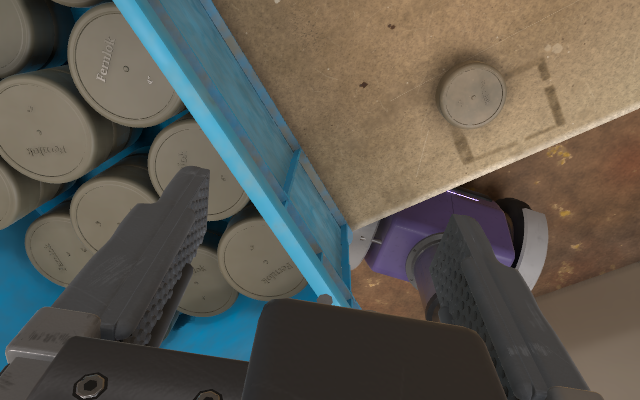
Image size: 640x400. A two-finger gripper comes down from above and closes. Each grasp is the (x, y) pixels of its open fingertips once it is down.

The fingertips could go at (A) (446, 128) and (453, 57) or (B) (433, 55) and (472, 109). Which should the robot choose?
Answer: A

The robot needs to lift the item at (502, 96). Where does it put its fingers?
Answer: [[446, 124], [490, 61]]

